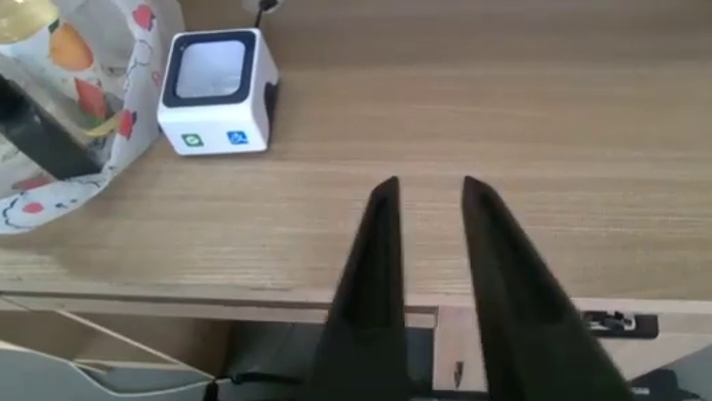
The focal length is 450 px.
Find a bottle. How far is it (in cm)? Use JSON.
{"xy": [14, 15], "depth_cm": 37.8}
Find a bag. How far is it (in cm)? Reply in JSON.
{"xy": [11, 198], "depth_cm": 40.5}
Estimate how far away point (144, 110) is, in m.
0.450
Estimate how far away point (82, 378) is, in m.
1.042
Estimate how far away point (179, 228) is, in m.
0.403
